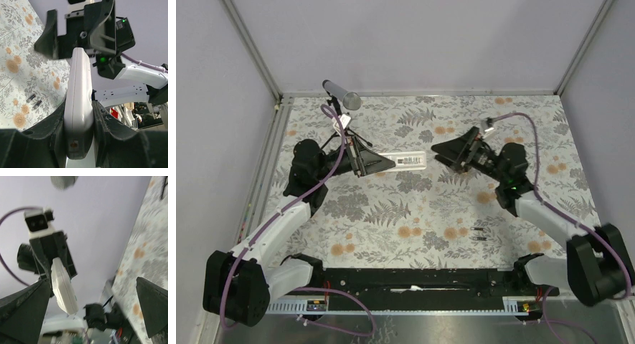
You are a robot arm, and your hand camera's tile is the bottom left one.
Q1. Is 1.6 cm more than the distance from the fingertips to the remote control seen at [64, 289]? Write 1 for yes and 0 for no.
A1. 0

